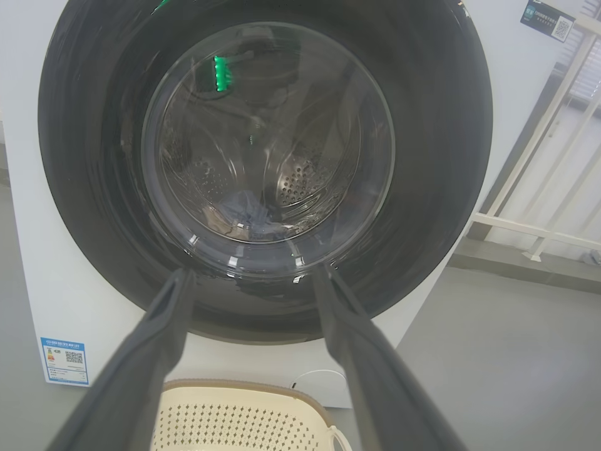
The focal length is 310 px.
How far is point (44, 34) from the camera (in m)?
0.281
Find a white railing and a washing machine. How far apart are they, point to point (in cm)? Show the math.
White railing: at (548, 233), depth ≈ 148.0 cm
Washing machine: at (255, 139), depth ≈ 35.6 cm
Difference in the image plane ≈ 143.0 cm
Depth difference = 148.0 − 35.6 = 112.4 cm
Distance = √(difference in the image plane² + depth difference²) = √(143.0² + 112.4²) = 181.9 cm
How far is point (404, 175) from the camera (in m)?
0.353
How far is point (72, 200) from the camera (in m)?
0.332
